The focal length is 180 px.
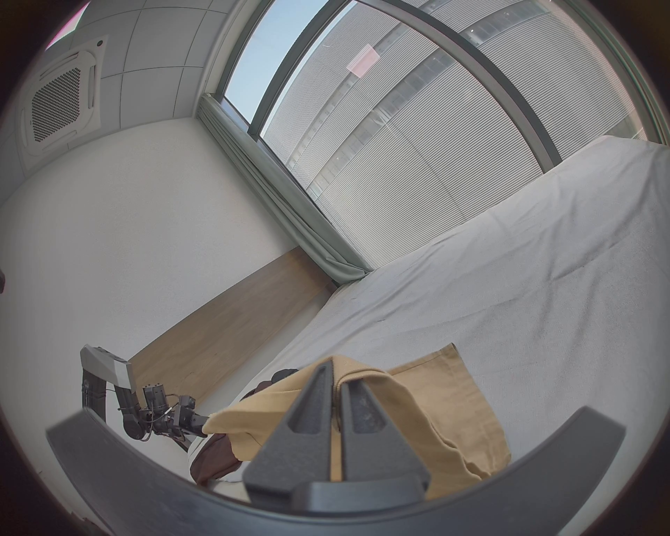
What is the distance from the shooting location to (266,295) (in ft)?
3.666

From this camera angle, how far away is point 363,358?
0.454 meters

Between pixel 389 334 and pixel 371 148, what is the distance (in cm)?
104.6

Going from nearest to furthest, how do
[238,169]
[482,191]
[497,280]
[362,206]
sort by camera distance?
[497,280]
[482,191]
[362,206]
[238,169]

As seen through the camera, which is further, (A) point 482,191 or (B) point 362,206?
(B) point 362,206

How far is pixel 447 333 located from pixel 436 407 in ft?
0.531

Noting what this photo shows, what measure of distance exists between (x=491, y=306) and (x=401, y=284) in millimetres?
422

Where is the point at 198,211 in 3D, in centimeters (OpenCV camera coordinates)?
(-96.7, -41.0, 106.9)

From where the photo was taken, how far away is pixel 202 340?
0.790 metres

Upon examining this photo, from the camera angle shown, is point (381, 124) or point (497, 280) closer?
point (497, 280)

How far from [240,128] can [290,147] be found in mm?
520

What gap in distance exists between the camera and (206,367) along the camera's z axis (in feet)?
2.417

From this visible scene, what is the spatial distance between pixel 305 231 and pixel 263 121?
1103mm

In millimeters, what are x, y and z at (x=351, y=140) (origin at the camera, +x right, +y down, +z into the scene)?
(114, -825, 1012)

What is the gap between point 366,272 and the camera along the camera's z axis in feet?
4.239

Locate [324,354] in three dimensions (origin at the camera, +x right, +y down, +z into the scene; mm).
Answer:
(-35, 306, 613)

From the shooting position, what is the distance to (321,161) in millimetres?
1193

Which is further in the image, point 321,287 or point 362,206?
point 321,287

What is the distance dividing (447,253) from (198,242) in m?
1.385

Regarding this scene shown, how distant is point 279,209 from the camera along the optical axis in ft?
4.347

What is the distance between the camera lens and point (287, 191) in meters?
1.242

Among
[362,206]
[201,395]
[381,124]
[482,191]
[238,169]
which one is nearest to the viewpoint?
[201,395]

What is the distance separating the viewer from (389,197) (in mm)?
1049
